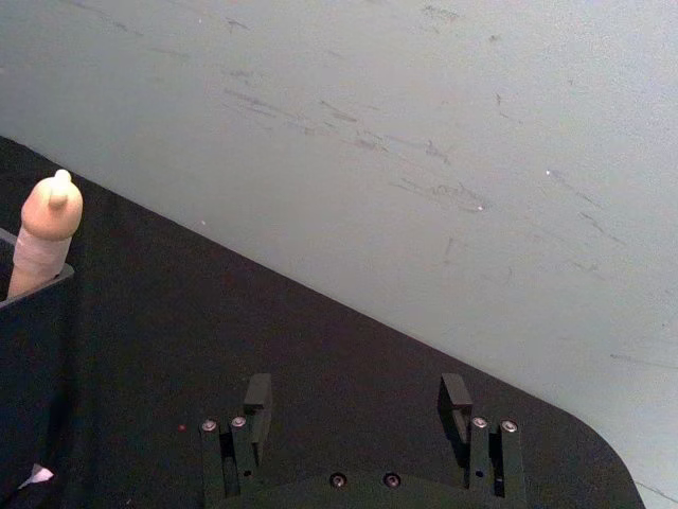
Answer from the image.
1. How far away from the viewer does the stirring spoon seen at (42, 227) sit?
Depth: 5.5 in.
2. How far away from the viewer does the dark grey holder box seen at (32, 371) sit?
About 6.6 in from the camera.
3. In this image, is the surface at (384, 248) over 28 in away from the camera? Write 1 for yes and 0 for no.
0
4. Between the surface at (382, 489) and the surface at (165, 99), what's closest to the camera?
The surface at (382, 489) is the nearer one.
